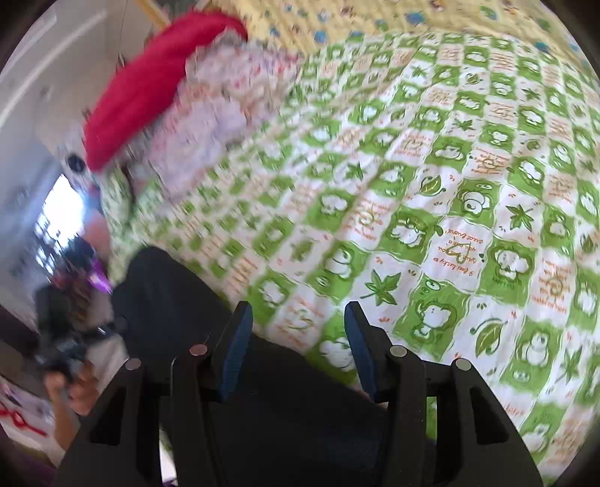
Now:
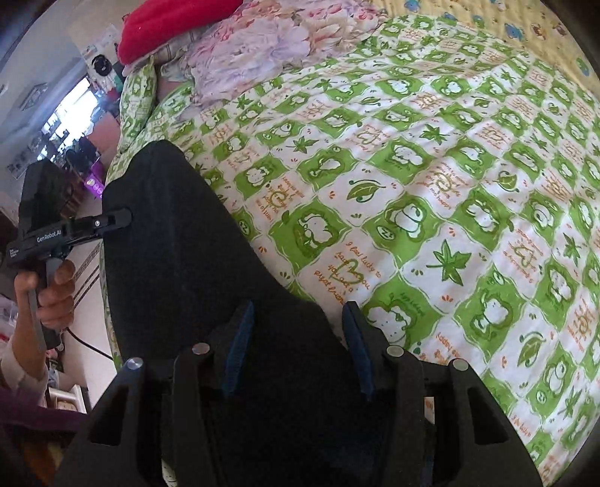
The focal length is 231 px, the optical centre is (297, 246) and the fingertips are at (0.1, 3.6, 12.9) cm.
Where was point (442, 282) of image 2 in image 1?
[377, 307]
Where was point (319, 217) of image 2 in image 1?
[273, 283]
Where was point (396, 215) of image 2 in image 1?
[329, 263]
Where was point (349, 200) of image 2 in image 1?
[292, 261]
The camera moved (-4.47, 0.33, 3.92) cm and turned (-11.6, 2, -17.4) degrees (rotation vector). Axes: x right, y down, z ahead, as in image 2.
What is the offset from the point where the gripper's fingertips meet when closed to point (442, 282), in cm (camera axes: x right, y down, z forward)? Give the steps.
Match in image 1: (377, 307)
Lens distortion: too large to triangulate
Estimated depth ≈ 11.1 cm
Right of the camera ≈ 8.2 cm
Down from the camera ≈ 2.0 cm
Offset = (right, down, depth) − fingertips = (8.2, 2.0, 11.1) − (0.1, 3.6, 12.9) = (8.1, -1.6, -1.8) cm
Between the fingers? no
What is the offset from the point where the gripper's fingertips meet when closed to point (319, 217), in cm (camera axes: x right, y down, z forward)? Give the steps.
Match in image 1: (273, 283)
Lens distortion: small
With the camera's turn undone = (273, 283) rotated by (11.6, -2, 17.4) degrees = (262, 227)
Disparity in x = 262 − 319 = -57 px
Pixels from centre = 262 − 297 = -35 px
Depth = (focal length × move right − pixels from centre × move ahead) / disparity = (231 × (-4.47) − (-35) × 3.92) / (-57) = (-1032.57 − (-137.2)) / (-57) = -895.37 / (-57) = 15.7 cm
Right of the camera = (x − centre x) × depth / focal length = (319 − 297) × 15.7 / 231 = 1.5 cm
Down from the camera = (y − centre y) × depth / focal length = (217 − 246) × 15.7 / 231 = -2.0 cm
Offset = (right, down, depth) − fingertips = (1.5, -2.0, 15.7) − (0.1, 3.6, 12.9) = (1.4, -5.6, 2.8) cm
Between the fingers? no
